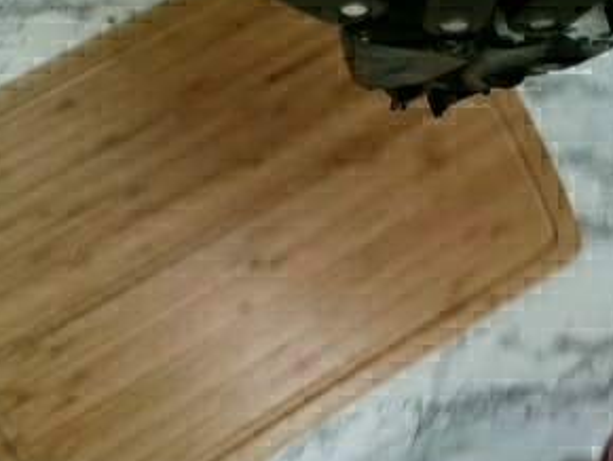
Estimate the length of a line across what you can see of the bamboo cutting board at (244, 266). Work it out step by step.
True span ≈ 29.8 cm
Opposite edges: (118, 28), (324, 417)
Span in pixels = √((324 - 118)² + (417 - 28)²) = 440 px
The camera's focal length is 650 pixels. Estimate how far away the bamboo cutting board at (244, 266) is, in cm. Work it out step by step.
Depth = focal length × true span / span in pixels = 650 × 29.8 / 440 = 44.0 cm
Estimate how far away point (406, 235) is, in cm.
44.4
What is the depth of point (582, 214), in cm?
47.1
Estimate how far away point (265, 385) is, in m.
0.421
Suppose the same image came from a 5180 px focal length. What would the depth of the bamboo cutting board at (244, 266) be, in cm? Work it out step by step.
Depth = focal length × true span / span in pixels = 5180 × 29.8 / 440 = 350.8 cm
